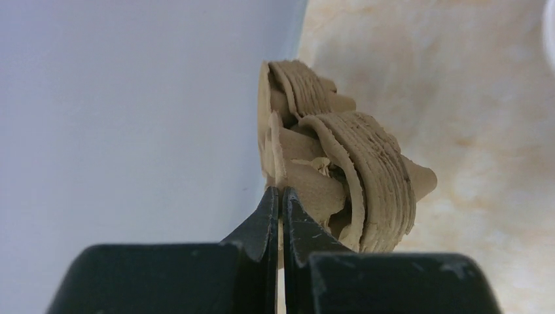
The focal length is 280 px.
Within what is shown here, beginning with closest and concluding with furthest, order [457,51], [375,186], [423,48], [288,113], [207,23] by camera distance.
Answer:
[375,186] → [288,113] → [457,51] → [423,48] → [207,23]

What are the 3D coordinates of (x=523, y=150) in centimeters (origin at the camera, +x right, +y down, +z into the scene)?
(20.5, -0.5, 23.8)

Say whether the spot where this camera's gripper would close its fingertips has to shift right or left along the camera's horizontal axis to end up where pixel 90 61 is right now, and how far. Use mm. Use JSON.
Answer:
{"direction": "left", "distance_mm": 201}

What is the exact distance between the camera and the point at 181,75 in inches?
14.42

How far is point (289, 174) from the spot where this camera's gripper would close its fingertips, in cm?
1.1

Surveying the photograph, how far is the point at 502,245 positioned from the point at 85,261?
32.4cm

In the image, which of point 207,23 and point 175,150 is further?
point 175,150

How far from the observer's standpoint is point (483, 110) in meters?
0.254

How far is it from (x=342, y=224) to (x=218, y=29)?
1.054 ft

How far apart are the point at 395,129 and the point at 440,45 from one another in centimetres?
9.2

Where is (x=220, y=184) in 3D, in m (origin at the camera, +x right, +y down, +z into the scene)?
(-0.107, 0.048, 0.490)

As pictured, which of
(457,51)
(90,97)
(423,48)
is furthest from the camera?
(90,97)

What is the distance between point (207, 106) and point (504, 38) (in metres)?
0.345

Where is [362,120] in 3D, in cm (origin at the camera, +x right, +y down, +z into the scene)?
(5.3, -2.4, 18.6)

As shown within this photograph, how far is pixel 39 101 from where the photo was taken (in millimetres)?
278

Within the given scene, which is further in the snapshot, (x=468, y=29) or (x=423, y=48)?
(x=423, y=48)

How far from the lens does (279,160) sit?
14.7cm

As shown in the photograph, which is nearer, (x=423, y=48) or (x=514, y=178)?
(x=514, y=178)

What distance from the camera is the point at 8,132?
272mm

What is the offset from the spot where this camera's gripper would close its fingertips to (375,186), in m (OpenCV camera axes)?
(0.050, -0.004, 0.003)

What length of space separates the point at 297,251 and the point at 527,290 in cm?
29.2

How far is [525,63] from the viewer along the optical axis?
0.756 feet

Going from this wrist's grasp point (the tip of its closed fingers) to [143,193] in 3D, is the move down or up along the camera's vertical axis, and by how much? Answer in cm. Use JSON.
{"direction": "down", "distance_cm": 3.3}

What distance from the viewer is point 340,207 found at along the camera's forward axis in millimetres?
160

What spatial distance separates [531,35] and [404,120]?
12.0cm

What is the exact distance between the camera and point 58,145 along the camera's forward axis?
0.996ft

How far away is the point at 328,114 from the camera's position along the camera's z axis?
18.1 cm
